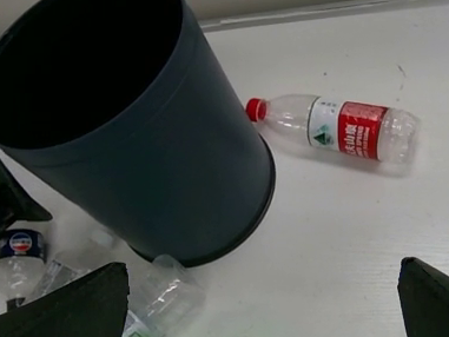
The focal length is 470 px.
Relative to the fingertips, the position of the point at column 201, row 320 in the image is lower.
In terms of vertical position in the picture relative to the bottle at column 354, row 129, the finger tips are further down.
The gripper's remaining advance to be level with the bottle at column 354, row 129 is 340 mm.
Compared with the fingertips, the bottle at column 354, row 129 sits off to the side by 94 mm to the right.
